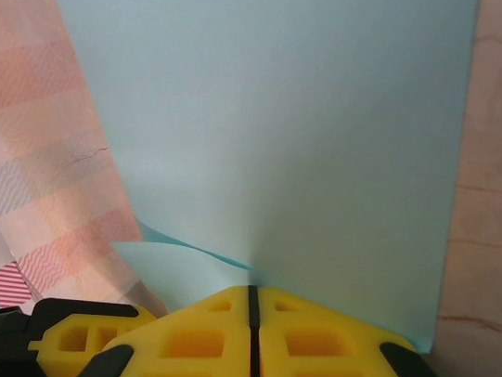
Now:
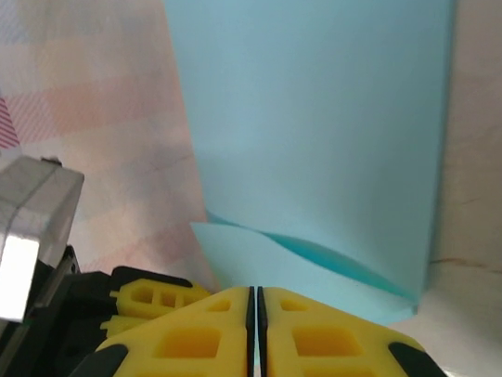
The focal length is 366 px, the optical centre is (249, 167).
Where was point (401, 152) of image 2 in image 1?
[397, 161]
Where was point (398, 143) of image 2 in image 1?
[393, 147]
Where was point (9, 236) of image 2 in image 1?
out of view
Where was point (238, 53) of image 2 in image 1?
[147, 5]
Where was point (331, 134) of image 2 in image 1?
[288, 127]
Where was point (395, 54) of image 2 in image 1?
out of view
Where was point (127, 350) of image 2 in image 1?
on the gripper
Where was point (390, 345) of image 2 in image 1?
on the gripper
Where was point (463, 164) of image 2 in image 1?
out of view
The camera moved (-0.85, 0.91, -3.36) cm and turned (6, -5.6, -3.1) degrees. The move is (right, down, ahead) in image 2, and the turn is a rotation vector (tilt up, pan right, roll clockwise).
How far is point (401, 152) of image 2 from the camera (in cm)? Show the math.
Same point in image 1: (397, 161)
Lens distortion: small
With the camera's turn undone = (397, 161) rotated by (-6, 5.6, 3.1) degrees = (440, 209)
Shift in y = 209 - 152 = 57 px
Pixels from centre = 209 - 167 = 42 px
Depth = (focal length * move down - pixels from centre * move ahead) / shift = (366 * 0.91 - 42 * (-3.36)) / 57 = (333.06 - (-141.12)) / 57 = 474.18 / 57 = 8.3 cm
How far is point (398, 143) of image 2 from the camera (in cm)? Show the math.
Same point in image 1: (393, 147)
Lens distortion: small
With the camera's turn undone = (393, 147) rotated by (-6, 5.6, 3.1) degrees = (436, 195)
Shift in y = 195 - 143 = 52 px
Pixels from centre = 195 - 167 = 28 px
Depth = (focal length * move down - pixels from centre * move ahead) / shift = (366 * 0.91 - 28 * (-3.36)) / 52 = (333.06 - (-94.08)) / 52 = 427.14 / 52 = 8.2 cm
